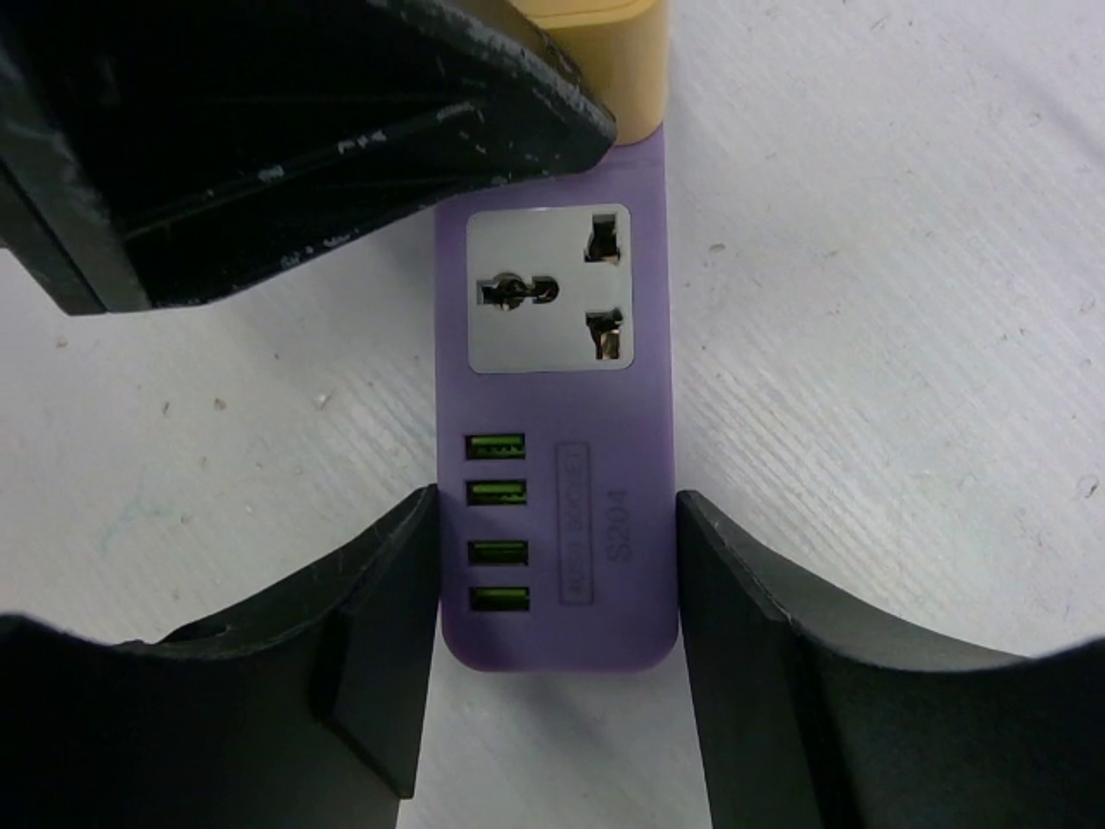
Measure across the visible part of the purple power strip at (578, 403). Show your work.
True size ~ 4.7 cm
Edges: (437, 407), (670, 401)
Apparent size = sqrt((670 - 437)**2 + (407 - 401)**2) = 233 px
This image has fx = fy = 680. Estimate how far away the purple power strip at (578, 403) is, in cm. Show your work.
Distance from the camera = focal length * true size / apparent size = 680 * 4.7 / 233 = 13.7 cm
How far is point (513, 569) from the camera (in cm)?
13.7
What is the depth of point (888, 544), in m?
0.158
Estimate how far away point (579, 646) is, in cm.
13.6
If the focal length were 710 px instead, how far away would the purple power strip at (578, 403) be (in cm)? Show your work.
Distance from the camera = focal length * true size / apparent size = 710 * 4.7 / 233 = 14.3 cm
